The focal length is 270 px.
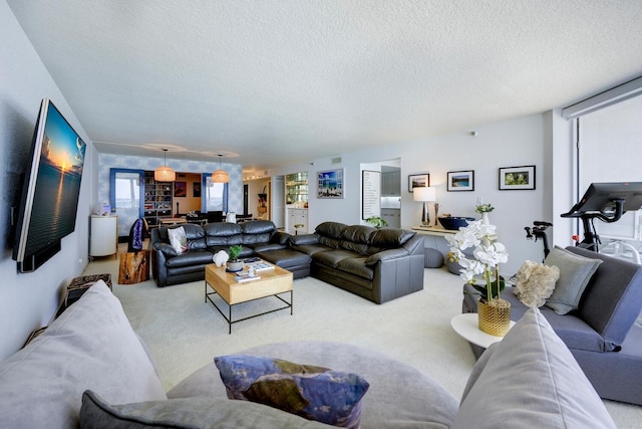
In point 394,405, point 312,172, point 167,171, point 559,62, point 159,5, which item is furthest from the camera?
point 312,172

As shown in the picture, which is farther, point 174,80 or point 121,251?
point 121,251

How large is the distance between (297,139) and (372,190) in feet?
8.27

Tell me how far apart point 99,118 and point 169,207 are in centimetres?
681

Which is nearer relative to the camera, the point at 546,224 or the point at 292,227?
the point at 546,224

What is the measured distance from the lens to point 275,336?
2.51 m

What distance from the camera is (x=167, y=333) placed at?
2561 mm

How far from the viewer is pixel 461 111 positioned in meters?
3.72

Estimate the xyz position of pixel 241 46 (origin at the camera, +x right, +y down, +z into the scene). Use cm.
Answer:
(-64, -135, 218)

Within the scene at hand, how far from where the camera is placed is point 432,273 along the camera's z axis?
460 centimetres

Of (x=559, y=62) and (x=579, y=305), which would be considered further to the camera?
(x=559, y=62)

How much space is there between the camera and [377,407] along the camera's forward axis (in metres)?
1.06

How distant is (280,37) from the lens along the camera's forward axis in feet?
6.75

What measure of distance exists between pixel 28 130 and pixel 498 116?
5.17 metres

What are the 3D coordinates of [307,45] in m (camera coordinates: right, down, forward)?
(-0.11, -1.35, 2.16)

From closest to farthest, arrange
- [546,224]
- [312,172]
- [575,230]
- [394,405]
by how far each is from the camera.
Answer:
[394,405] < [546,224] < [575,230] < [312,172]

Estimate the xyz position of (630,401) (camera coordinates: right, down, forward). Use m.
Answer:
(1.87, 1.13, 1.63)

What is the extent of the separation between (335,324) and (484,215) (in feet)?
9.84

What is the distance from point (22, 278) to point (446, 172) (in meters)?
5.50

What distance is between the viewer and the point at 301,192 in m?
9.37

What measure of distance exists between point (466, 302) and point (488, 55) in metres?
2.17

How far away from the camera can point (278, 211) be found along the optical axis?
414 inches

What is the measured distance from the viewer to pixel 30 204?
57.9 inches
